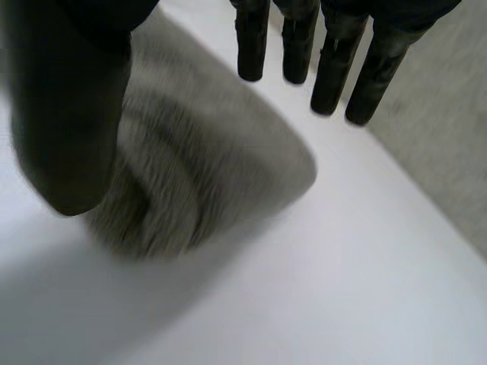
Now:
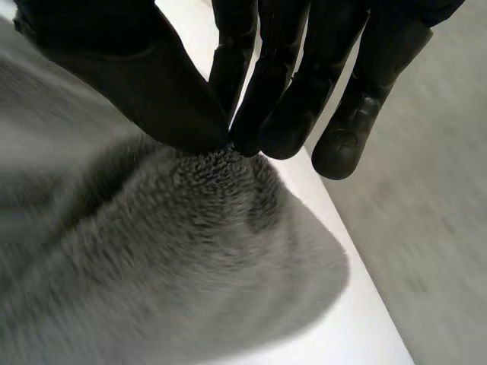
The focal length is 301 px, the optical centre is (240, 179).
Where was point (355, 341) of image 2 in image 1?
[348, 155]
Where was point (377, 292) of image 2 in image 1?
[365, 128]
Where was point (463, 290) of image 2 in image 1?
[436, 96]
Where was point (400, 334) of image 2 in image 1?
[391, 156]
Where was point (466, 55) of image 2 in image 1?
out of view
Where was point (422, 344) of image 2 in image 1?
[410, 157]
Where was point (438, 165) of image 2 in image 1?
out of view
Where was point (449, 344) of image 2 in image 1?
[431, 147]
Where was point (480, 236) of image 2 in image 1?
[444, 41]
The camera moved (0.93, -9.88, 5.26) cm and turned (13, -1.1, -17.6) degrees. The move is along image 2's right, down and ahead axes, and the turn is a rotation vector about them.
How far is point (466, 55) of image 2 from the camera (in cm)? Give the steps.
Match in image 1: out of view, so can't triangulate
Depth by eye ≈ 54.9 cm
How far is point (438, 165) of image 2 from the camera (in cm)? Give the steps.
Match in image 1: out of view, so can't triangulate
Depth by eye ≈ 55.4 cm
